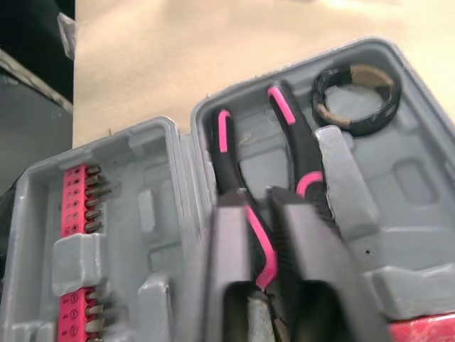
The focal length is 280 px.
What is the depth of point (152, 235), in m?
0.16
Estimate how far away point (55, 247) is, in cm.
16.0
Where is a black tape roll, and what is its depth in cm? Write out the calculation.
Location: (364, 75)
Opposite edges: (314, 83), (395, 112)
Apparent size = √((395 - 314)² + (112 - 83)²) = 86 px
Real size ≈ 4.5 cm
Distance = focal length · real size / apparent size = 280 · 4.5 / 86 = 14.7 cm
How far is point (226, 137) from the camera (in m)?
0.16
